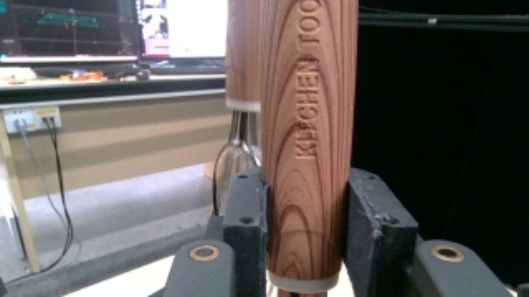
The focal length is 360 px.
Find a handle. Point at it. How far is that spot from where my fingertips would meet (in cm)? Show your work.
Where the fingertips would meet: at (298, 216), depth ≈ 11.4 cm
Handle: at (309, 22), depth ≈ 8.8 cm
Forward = object depth - fingertip depth = 8.8 - 11.4 = -2.6 cm
Right of the fingertips ≈ 0.1 cm
Down from the fingertips ≈ -4.9 cm
Straight-line distance = √(forward² + right² + down²) = √((-2.6)² + 0.1² + (-4.9)²) = 5.5 cm
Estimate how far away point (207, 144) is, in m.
1.814
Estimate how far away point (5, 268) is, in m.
1.499
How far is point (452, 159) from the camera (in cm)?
114.7
